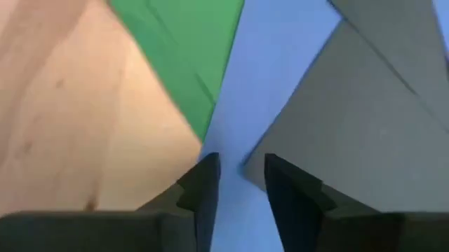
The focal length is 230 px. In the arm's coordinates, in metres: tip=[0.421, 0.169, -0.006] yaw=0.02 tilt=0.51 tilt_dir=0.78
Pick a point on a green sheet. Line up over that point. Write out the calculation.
Green sheet: pixel (183, 29)
Where the gripper would land: (241, 163)
Error right in the picture ≈ -0.030 m
Error up in the picture ≈ 0.060 m
Picture right, in the arm's axes = (cos(yaw), sin(yaw)) = (cos(0.02), sin(0.02)) = (1.000, 0.020)
Picture up, in the arm's axes = (-sin(yaw), cos(yaw)) = (-0.020, 1.000)
Move = error right × picture right + error up × picture up = -0.030 × (1.000, 0.020) + 0.060 × (-0.020, 1.000) = (-0.031, 0.059) m
New position = tip + move = (0.421, 0.169) + (-0.031, 0.059) = (0.390, 0.228) m
Length of the move = √((-0.031)² + 0.059²) = 0.067 m
Lined up before the move (within 0.02 m)? 0.067 ≥ 0.02, so no
